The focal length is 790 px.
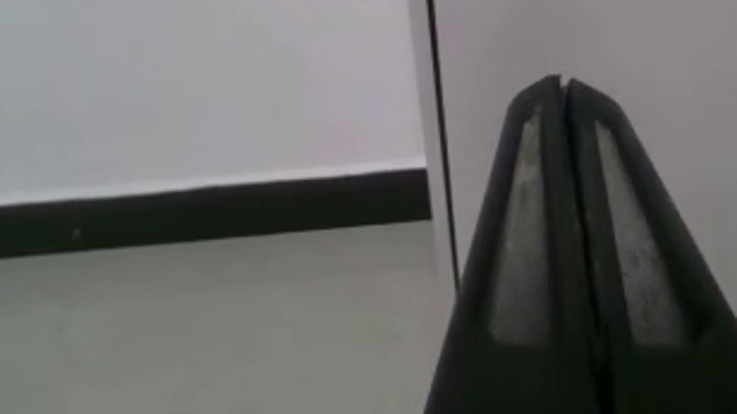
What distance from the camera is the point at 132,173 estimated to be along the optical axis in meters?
0.856

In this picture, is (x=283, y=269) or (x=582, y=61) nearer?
(x=582, y=61)

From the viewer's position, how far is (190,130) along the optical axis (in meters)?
0.818

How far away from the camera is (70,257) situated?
3.027ft

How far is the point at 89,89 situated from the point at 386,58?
280 millimetres

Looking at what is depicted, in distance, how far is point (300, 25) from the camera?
729 millimetres

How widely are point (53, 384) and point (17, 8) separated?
35.3 centimetres

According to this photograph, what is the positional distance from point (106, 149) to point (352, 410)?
1.174ft

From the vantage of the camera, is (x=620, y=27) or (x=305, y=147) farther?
(x=305, y=147)

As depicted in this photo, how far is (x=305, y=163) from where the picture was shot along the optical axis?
2.761ft

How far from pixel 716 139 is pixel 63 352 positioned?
667mm

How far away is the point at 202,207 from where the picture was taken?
87.2 cm

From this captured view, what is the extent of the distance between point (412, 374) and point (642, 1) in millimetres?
471

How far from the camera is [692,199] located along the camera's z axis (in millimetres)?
478

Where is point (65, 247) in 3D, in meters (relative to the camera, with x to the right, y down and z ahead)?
(-0.317, 0.040, 0.912)

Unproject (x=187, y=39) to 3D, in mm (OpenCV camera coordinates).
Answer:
(-162, -154, 745)

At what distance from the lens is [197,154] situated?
839 mm

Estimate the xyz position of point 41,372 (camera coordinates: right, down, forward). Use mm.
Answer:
(-308, 156, 837)

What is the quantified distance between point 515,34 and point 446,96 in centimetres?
5.1

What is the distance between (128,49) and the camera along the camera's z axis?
756 millimetres
